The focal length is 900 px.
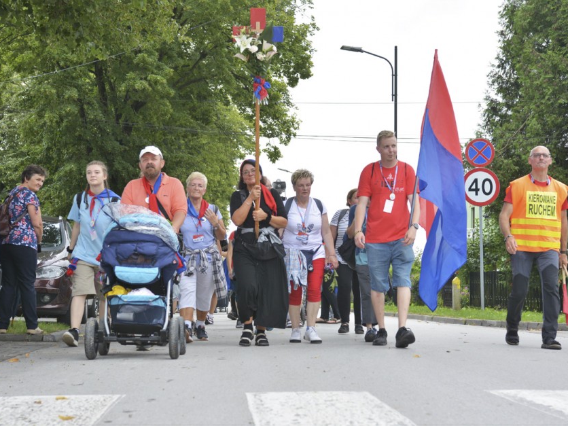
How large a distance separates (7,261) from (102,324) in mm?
2743

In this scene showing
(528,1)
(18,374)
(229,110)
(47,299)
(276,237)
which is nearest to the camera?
(18,374)

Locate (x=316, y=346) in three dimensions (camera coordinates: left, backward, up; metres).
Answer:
(-0.37, -10.04, -1.49)

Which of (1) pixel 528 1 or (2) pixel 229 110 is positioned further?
(2) pixel 229 110

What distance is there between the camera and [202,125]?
32.1 metres

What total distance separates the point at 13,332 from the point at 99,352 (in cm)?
296

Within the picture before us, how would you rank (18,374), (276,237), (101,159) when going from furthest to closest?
(101,159)
(276,237)
(18,374)

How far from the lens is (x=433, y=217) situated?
415 inches

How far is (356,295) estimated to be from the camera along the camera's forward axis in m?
12.9

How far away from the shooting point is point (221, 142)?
34.0m

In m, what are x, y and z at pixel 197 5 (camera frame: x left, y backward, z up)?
(2.88, -29.75, 6.88)

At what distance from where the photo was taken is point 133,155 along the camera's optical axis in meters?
29.2

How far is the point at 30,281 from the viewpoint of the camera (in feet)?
35.3

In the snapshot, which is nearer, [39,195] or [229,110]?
[39,195]

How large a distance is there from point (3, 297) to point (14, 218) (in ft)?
3.49

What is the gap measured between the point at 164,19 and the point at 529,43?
745 inches

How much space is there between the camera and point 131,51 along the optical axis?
27369 millimetres

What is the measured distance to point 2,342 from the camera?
10925mm

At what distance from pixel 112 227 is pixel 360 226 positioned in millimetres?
2849

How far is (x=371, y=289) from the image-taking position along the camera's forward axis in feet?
33.8

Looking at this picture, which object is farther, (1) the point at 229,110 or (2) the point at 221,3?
(1) the point at 229,110

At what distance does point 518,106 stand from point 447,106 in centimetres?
2658

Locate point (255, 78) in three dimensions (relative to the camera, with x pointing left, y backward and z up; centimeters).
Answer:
(36, -1131, 170)
